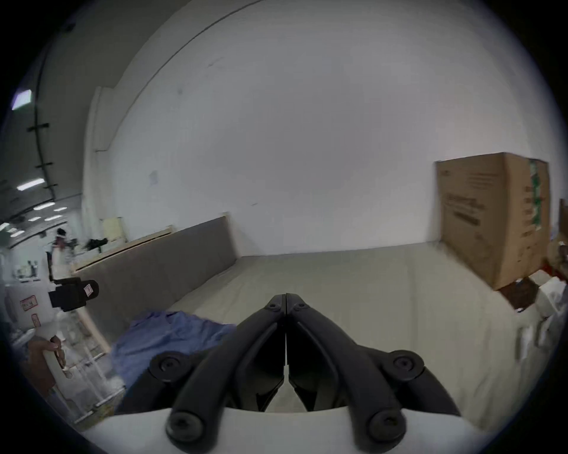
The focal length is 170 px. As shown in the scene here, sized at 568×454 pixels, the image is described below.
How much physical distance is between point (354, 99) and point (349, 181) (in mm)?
530

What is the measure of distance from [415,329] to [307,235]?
33.39 inches

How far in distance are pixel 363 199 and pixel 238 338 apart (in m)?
1.01

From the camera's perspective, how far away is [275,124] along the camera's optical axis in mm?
976

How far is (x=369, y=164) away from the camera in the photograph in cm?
85.6

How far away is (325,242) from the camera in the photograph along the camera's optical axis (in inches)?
42.18

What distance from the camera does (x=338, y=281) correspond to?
0.69m

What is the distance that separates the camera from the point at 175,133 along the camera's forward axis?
1.28 metres

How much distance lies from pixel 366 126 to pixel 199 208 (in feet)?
4.71

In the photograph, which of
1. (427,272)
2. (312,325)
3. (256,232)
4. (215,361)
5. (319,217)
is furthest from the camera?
(256,232)

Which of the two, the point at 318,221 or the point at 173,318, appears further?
the point at 318,221

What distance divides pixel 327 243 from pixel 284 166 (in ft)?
1.87

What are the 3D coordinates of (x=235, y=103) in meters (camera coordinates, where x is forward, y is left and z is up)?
(1.019, 0.365, 0.939)

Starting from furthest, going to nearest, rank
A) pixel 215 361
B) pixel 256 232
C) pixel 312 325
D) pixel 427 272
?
pixel 256 232 → pixel 427 272 → pixel 312 325 → pixel 215 361

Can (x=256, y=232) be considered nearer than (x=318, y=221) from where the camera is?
No

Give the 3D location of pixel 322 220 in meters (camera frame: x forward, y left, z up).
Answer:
(1.043, -0.241, 0.046)

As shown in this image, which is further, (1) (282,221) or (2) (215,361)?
(1) (282,221)

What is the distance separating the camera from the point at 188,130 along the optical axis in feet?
4.01

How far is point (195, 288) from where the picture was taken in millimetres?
883

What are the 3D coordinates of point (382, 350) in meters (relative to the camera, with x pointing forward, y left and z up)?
(0.305, -0.252, -0.316)

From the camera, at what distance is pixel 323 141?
912 mm

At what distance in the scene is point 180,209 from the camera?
1467 mm

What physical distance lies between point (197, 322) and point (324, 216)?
0.89 metres
